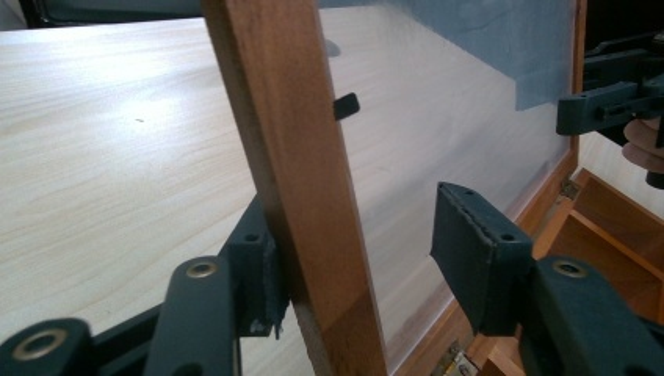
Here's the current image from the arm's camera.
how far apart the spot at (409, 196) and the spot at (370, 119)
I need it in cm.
about 2.7 cm

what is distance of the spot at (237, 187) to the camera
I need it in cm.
about 21.5 cm

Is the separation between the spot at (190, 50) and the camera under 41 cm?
yep

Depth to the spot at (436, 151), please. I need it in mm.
about 109 mm

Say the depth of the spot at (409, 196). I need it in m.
about 0.099 m

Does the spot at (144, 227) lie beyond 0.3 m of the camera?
nope

